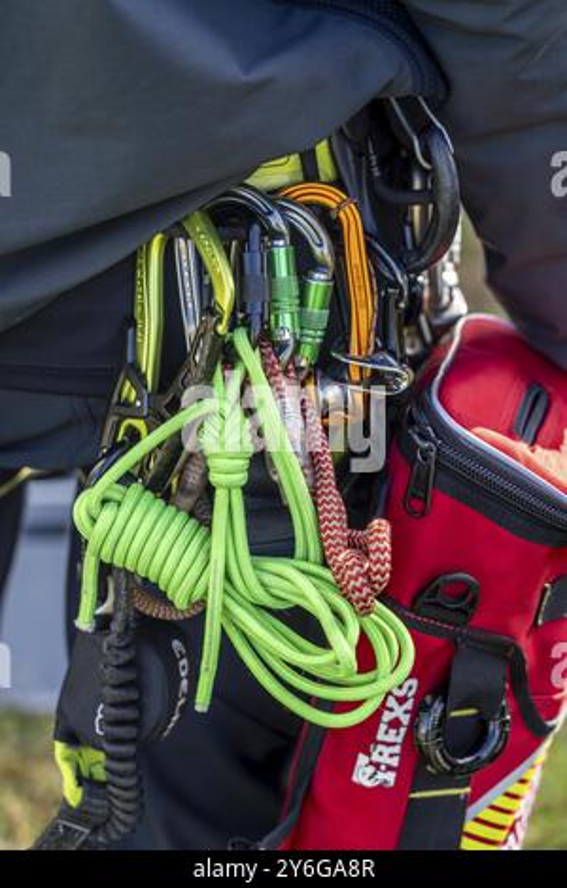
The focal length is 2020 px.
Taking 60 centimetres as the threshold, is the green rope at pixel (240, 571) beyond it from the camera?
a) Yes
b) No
a
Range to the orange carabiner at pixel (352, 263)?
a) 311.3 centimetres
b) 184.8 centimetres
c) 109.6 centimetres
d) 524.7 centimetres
c
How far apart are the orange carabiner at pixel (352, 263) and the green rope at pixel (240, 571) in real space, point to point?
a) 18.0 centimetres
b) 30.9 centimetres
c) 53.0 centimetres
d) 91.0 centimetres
a
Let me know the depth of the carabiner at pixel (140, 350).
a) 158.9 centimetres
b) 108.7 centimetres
b
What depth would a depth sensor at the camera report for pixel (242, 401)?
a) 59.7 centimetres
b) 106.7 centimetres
b
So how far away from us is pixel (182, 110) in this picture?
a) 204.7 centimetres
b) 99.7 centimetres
b
